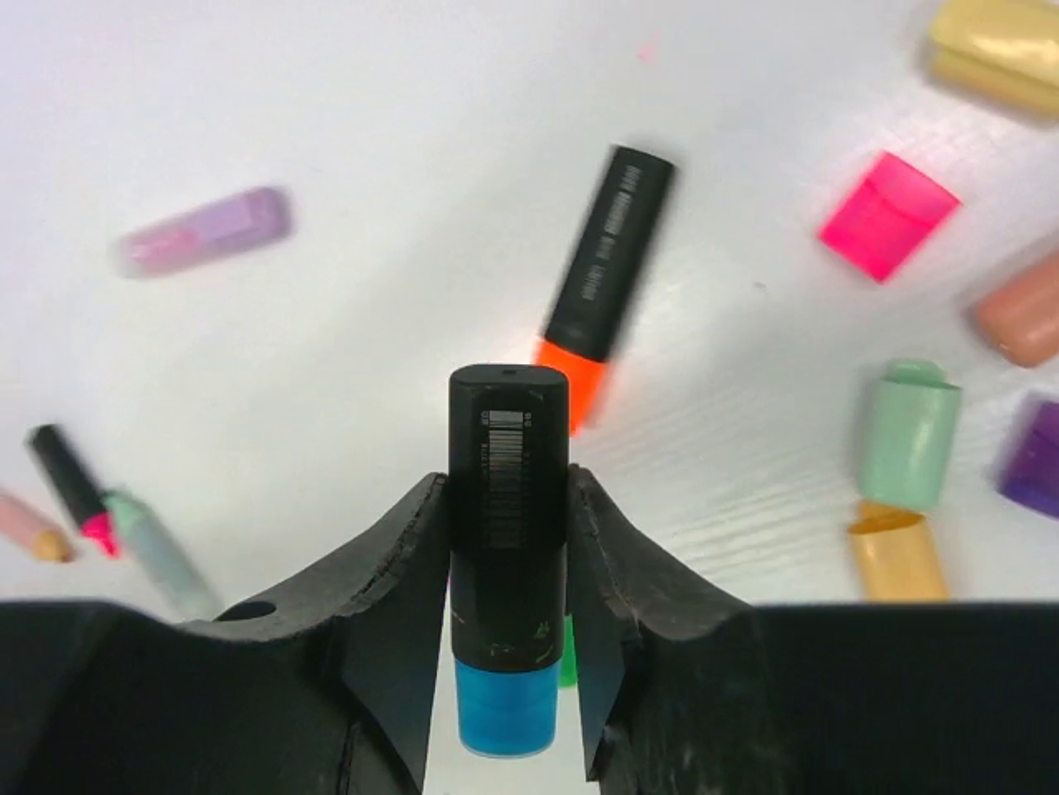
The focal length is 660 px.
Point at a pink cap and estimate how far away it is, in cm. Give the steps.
Position in the image: (896, 207)
Edges: (854, 191), (919, 243)
Apparent size = √((919 - 854)² + (243 - 191)²) = 83 px
Actual size ≈ 2.4 cm
Distance = focal length · actual size / apparent size = 660 · 2.4 / 83 = 19.1 cm
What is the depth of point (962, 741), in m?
0.03
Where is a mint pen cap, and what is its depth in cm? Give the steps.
Position in the image: (914, 414)
Edges: (894, 505), (924, 361)
Apparent size = √((924 - 894)² + (505 - 361)²) = 147 px
Actual size ≈ 4.7 cm
Distance = focal length · actual size / apparent size = 660 · 4.7 / 147 = 21.1 cm
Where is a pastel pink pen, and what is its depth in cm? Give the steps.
Position in the image: (244, 222)
Edges: (197, 209), (214, 259)
Apparent size = √((214 - 197)² + (259 - 209)²) = 53 px
Actual size ≈ 2.4 cm
Distance = focal length · actual size / apparent size = 660 · 2.4 / 53 = 29.9 cm
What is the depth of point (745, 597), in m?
0.24
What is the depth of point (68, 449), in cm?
41.2
